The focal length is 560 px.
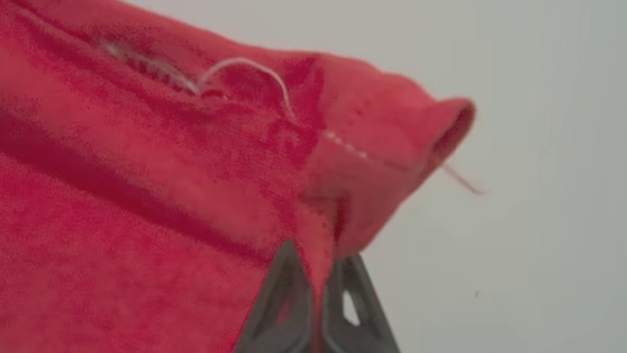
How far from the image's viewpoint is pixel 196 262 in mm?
174

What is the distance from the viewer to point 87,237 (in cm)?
17.5

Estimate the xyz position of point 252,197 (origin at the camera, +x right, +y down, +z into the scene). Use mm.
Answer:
(-19, 6, 167)

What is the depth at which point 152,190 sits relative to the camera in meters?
0.169

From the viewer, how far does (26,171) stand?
0.572 ft

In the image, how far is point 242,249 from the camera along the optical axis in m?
0.169

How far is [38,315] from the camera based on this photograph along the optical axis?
17.3cm

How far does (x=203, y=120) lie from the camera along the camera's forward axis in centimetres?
16.9

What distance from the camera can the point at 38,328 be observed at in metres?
0.173

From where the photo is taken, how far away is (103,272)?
17.5 centimetres
